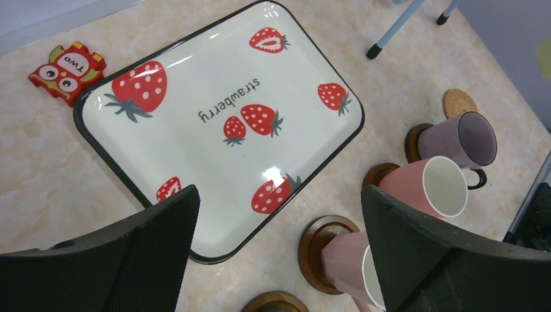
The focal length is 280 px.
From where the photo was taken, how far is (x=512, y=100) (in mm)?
670

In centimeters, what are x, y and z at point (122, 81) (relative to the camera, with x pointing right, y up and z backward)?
(-19.8, 9.4, -35.1)

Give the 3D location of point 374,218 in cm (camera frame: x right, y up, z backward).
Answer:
(4.3, -2.8, -12.8)

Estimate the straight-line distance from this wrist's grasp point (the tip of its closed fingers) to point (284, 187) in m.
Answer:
0.253

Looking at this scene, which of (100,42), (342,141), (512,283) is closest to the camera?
(512,283)

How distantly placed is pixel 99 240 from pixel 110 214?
0.290 m

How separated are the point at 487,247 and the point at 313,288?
36.0cm

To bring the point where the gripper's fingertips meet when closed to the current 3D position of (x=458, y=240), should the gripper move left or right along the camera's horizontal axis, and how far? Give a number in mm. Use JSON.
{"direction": "right", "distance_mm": 49}

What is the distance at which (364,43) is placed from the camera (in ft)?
1.751

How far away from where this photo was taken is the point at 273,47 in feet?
1.481

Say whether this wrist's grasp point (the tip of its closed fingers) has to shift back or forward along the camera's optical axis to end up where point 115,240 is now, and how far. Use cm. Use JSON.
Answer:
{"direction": "back", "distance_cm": 7.3}

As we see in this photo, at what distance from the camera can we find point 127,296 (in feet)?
0.258

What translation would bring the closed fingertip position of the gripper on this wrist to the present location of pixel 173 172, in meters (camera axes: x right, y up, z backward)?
(-0.134, -0.002, -0.205)

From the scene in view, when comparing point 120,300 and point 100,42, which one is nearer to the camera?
point 120,300

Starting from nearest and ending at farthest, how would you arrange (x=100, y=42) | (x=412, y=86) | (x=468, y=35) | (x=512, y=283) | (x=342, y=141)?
(x=512, y=283) < (x=100, y=42) < (x=342, y=141) < (x=412, y=86) < (x=468, y=35)

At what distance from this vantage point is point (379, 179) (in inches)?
18.11

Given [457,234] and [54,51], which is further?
[54,51]

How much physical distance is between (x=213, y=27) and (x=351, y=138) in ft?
0.885

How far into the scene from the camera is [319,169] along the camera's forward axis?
0.418m

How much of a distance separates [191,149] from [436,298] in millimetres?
336

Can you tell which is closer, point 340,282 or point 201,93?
point 340,282

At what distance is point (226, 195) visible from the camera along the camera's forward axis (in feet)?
1.220

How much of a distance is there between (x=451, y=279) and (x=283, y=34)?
0.458 m

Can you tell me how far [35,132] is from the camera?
0.314 meters

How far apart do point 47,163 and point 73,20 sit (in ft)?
0.627

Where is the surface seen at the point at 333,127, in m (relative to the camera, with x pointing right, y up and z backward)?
(0.087, 0.047, -0.458)

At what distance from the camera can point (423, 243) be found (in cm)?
8.5
